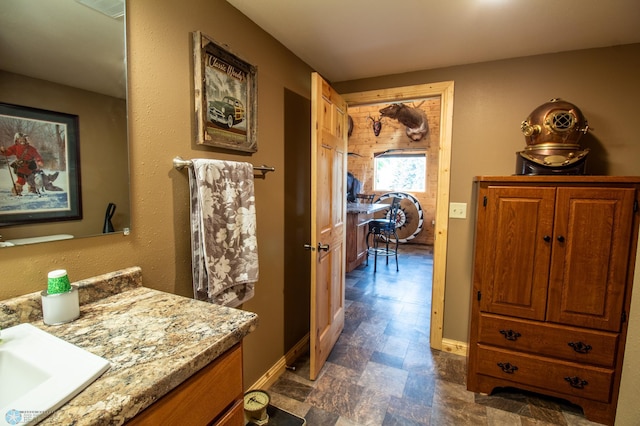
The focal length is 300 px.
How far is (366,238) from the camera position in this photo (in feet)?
17.1

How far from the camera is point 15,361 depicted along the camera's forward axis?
0.70 metres

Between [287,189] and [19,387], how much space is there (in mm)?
1595

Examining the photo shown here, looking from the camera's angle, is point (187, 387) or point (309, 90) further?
point (309, 90)

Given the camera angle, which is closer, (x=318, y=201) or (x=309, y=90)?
(x=318, y=201)

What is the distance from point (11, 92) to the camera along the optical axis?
0.79 m

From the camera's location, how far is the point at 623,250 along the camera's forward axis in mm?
1620

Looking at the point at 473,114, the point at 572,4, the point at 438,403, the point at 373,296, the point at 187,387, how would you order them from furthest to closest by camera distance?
the point at 373,296 → the point at 473,114 → the point at 438,403 → the point at 572,4 → the point at 187,387

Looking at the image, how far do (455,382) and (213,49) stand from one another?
2.49 meters

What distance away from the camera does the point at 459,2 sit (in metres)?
1.47

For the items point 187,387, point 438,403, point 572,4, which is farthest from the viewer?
point 438,403

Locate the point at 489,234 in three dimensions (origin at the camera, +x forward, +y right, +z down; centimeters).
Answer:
(188, 106, 13)

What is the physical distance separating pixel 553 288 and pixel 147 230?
217 cm

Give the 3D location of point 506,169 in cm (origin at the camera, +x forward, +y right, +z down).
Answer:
(219, 136, -32)

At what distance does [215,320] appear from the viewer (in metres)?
0.88

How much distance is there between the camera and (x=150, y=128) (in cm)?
116

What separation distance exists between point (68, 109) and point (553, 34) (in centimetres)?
244

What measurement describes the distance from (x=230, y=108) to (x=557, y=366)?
7.78 ft

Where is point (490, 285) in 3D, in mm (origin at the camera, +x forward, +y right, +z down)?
(1898, 1082, 460)

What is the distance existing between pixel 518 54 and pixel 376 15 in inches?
46.2

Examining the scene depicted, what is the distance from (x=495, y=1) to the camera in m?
1.46

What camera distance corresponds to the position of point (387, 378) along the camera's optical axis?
209cm

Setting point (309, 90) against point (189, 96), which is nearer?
point (189, 96)
